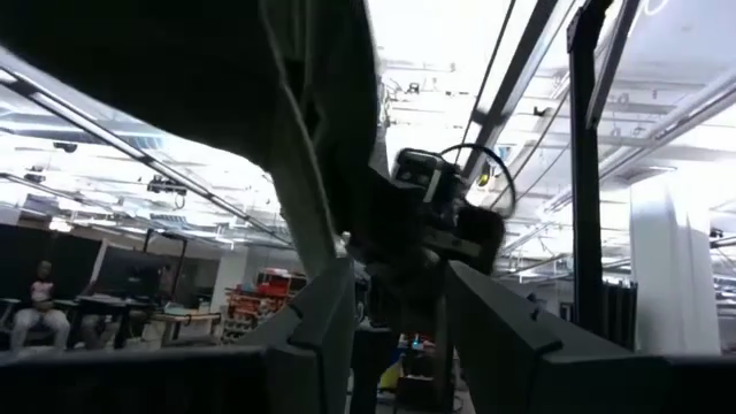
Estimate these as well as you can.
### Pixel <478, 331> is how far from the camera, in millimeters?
Roughly 81 millimeters from the viewpoint.

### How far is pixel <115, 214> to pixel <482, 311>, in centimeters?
The distance is about 587.0 centimeters.

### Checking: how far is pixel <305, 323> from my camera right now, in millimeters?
About 67 millimeters.

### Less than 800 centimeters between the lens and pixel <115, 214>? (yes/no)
yes

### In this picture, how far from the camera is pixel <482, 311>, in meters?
Its depth is about 0.078 meters.

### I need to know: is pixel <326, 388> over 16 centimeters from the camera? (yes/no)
no

